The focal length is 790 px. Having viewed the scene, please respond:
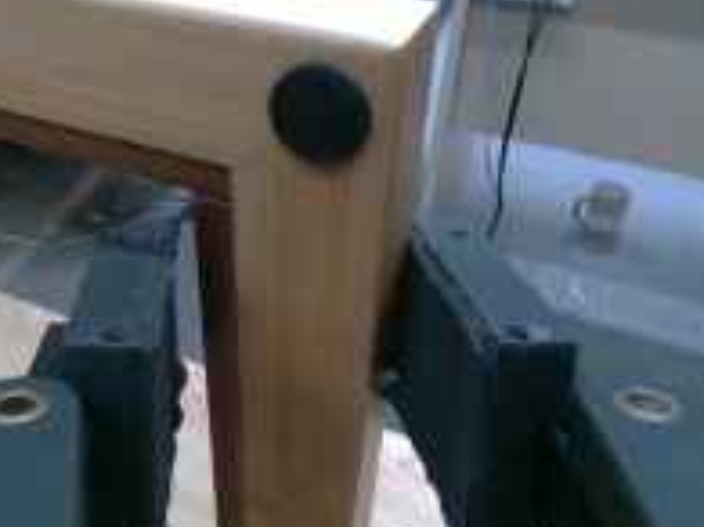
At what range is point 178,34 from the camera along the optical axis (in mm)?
75

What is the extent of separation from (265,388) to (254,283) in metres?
0.015

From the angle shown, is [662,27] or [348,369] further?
[662,27]

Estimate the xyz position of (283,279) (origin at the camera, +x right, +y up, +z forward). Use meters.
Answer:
(-0.008, -0.002, 0.087)

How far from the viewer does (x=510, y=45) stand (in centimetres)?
142.2

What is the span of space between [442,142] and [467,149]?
0.076m

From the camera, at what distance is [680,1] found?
4.302 feet

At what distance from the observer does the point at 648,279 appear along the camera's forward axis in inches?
70.27

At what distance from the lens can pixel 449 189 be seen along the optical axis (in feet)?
5.395

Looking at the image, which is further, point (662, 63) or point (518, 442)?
point (662, 63)

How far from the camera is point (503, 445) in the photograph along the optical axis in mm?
78

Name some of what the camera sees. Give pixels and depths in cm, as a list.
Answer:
- black round bumper [319,113]: 7.4 cm

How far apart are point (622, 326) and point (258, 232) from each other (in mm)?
1650

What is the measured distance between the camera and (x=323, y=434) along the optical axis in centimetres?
9.7

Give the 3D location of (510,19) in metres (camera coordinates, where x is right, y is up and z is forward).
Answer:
(0.267, 0.422, 1.398)

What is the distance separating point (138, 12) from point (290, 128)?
0.019m

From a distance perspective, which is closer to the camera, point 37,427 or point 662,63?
point 37,427

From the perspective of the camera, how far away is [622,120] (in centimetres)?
144.7
